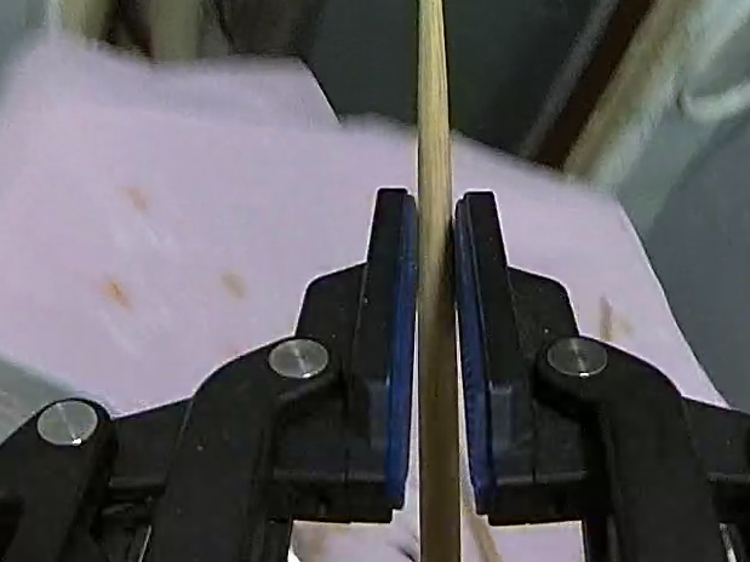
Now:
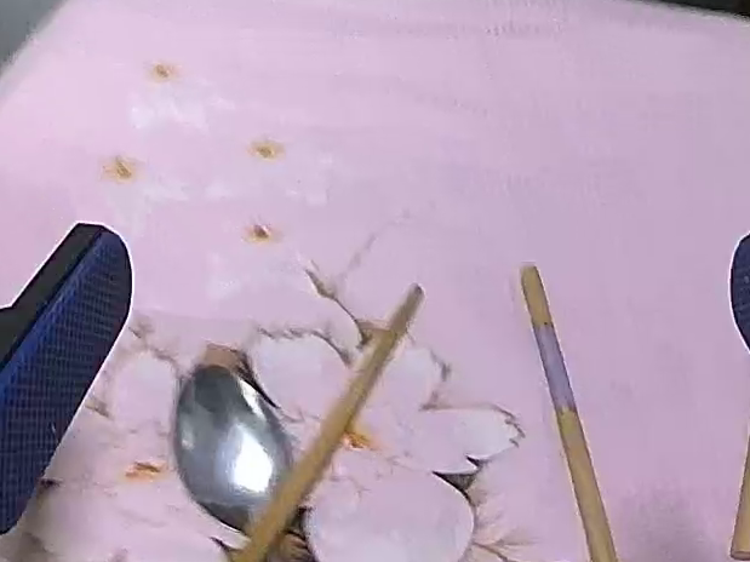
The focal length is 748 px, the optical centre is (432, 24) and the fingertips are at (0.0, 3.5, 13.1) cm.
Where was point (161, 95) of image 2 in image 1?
[138, 220]
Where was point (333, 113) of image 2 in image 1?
[283, 254]
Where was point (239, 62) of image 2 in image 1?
[200, 194]
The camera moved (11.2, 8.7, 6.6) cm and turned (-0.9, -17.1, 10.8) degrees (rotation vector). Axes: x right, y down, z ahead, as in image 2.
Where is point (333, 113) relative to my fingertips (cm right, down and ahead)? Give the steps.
Match in image 1: (283, 254)
Lens distortion: small
Corrected for the turn = (283, 254) rotated by (0.9, 17.1, -10.8) degrees = (551, 242)
Shift in x = 551 − 333 = 218 px
Pixels from centre = 551 − 432 = 119 px
Depth = (focal length × move right − pixels from centre × move ahead) ÷ shift = (748 × 11.2 − 119 × 6.6) ÷ 218 = (8377.6 − 785.4) ÷ 218 = 7592.2 ÷ 218 = 34.8 cm
Right of the camera = (x − centre x) × depth ÷ focal length = (333 − 432) × 34.8 ÷ 748 = -4.6 cm
Down from the camera = (y − centre y) × depth ÷ focal length = (113 − 24) × 34.8 ÷ 748 = 4.1 cm
Offset = (right, down, depth) − fingertips = (-4.6, 4.1, 34.8) − (0.0, 3.5, 13.1) = (-4.6, 0.6, 21.7) cm
Between the fingers? no
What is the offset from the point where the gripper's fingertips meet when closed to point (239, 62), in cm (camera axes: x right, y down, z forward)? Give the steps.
Match in image 1: (200, 194)
Lens distortion: large, but it mostly cancels out here
Corrected for the turn = (200, 194) rotated by (0.9, 17.1, -10.8) degrees = (462, 193)
Shift in x = 462 − 239 = 223 px
Pixels from centre = 462 − 432 = 30 px
Depth = (focal length × move right − pixels from centre × move ahead) ÷ shift = (748 × 11.2 − 30 × 6.6) ÷ 223 = (8377.6 − 198) ÷ 223 = 8179.6 ÷ 223 = 36.7 cm
Right of the camera ≈ -9.7 cm
Down from the camera ≈ 1.9 cm
Offset = (right, down, depth) − fingertips = (-9.7, 1.9, 36.7) − (0.0, 3.5, 13.1) = (-9.7, -1.6, 23.6) cm
Between the fingers? no
